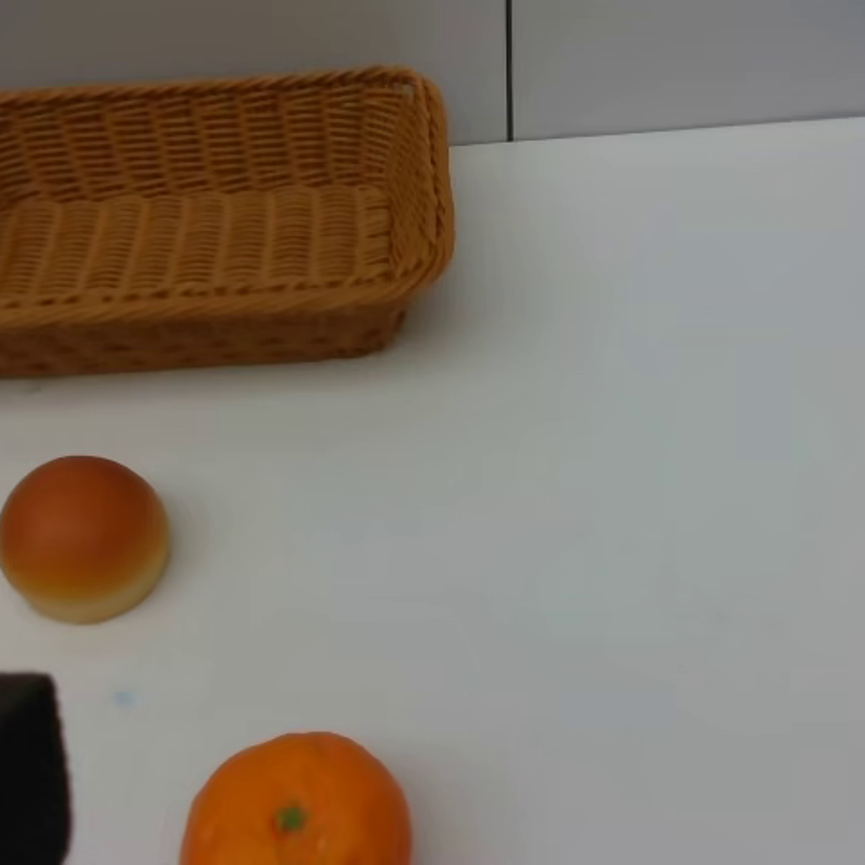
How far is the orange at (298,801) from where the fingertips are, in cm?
My estimate: 22.2 centimetres.
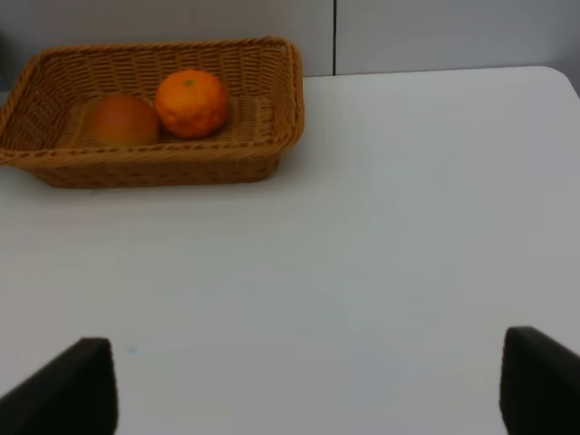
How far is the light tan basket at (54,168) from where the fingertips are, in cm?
My estimate: 43.3 centimetres.
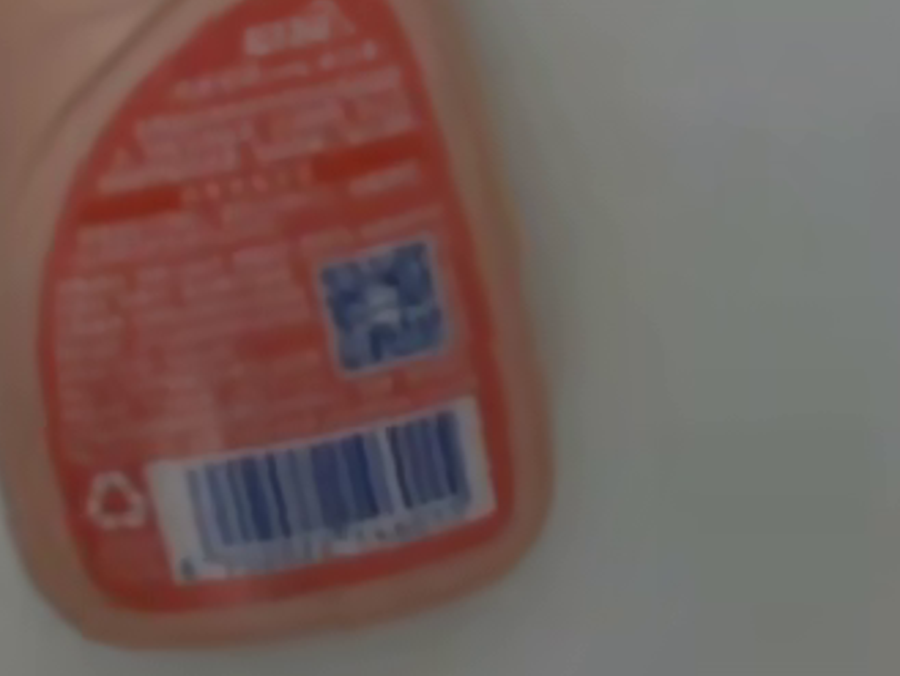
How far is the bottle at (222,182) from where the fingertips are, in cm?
My estimate: 4.7 centimetres.
